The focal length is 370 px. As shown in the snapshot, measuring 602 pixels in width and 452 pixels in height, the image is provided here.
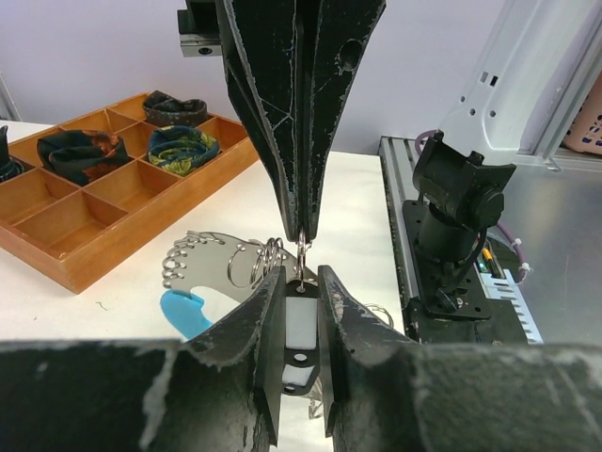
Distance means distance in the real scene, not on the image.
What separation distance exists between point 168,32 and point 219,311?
48.4cm

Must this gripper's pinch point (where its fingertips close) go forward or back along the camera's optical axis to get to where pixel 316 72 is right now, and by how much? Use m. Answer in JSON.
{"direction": "back", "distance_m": 0.035}

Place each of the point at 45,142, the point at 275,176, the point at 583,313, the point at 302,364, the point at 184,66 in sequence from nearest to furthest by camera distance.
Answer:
the point at 275,176, the point at 302,364, the point at 583,313, the point at 45,142, the point at 184,66

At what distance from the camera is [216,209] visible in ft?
1.63

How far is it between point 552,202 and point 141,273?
1.928 feet

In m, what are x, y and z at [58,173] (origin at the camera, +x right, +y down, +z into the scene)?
(-0.306, -0.064, 0.449)

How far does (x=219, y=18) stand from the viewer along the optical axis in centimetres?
11.3

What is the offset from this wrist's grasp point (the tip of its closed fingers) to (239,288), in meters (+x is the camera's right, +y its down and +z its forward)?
(-0.028, 0.009, 0.016)

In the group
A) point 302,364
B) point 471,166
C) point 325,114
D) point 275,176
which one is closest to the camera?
point 325,114

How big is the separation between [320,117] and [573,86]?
65.4 cm

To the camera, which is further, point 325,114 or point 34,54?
point 34,54

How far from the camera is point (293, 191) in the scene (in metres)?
0.14

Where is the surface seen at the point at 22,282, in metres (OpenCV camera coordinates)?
(-0.299, 0.061, 0.381)

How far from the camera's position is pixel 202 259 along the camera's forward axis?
0.17 metres

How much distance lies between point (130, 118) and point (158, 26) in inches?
6.21

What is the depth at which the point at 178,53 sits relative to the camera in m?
0.62

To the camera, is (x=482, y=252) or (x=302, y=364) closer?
(x=302, y=364)

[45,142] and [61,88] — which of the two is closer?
[45,142]

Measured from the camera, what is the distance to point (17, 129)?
2.070ft

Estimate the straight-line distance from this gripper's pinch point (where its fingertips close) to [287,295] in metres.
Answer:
0.01

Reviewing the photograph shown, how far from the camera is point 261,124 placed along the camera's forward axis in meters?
0.15

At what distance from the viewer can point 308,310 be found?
15.6 centimetres

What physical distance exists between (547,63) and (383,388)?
1.128 feet

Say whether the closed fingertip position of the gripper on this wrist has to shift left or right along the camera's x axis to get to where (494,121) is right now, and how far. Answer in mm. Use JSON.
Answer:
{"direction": "right", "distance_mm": 164}

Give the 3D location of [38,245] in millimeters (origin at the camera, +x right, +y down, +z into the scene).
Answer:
(-265, 20, 358)

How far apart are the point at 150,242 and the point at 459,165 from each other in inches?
13.97

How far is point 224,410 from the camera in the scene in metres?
0.05
